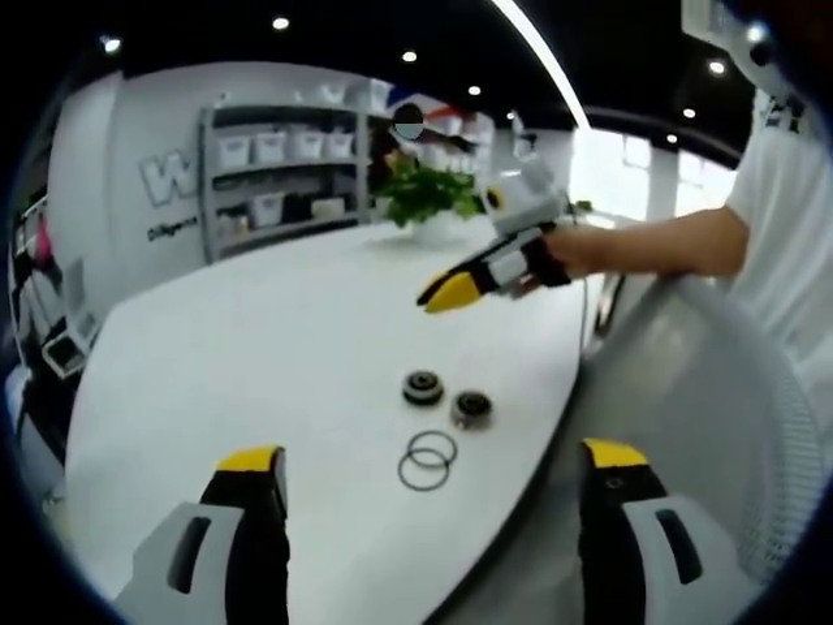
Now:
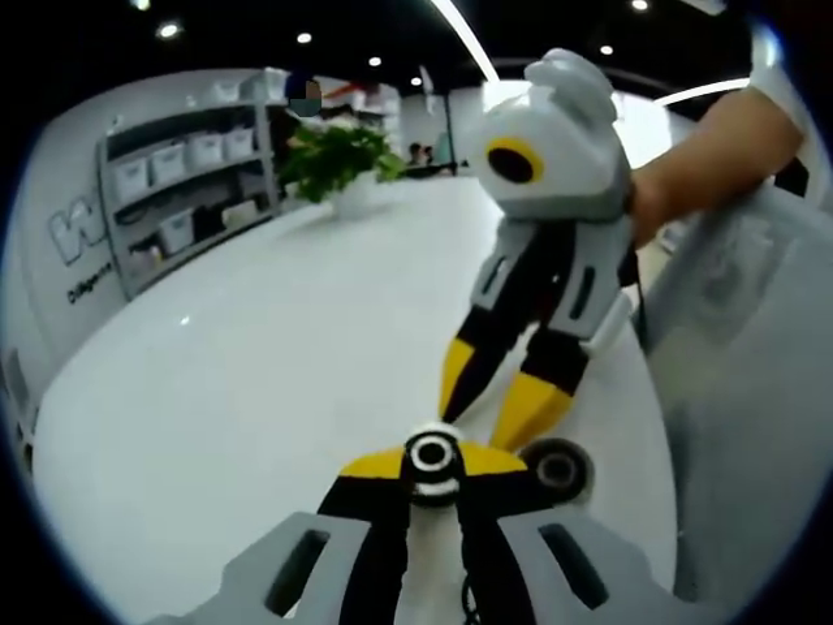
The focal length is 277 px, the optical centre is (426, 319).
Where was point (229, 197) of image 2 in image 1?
[321, 190]
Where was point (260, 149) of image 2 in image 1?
[357, 154]
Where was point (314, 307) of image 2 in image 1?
[385, 307]
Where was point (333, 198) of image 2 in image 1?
[415, 226]
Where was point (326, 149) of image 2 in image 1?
[414, 186]
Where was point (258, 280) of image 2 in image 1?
[347, 278]
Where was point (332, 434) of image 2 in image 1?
[380, 369]
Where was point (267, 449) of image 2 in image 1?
[343, 369]
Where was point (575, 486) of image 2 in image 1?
[478, 411]
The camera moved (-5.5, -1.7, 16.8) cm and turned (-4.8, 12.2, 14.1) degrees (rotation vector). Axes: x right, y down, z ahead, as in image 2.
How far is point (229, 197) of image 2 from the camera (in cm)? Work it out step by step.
Match in image 1: (321, 190)
Lens distortion: too large to triangulate
Estimated depth ~ 199.4 cm
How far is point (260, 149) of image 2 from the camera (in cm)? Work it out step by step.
Match in image 1: (357, 154)
Lens distortion: too large to triangulate
Estimated depth ~ 164.8 cm
